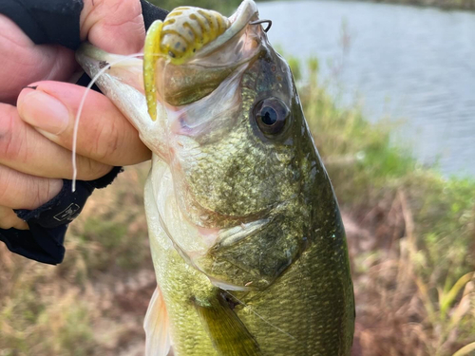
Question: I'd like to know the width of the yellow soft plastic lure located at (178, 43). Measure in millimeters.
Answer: Something like 14 millimeters.

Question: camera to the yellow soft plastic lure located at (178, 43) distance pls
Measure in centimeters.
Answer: About 18.0 centimeters.

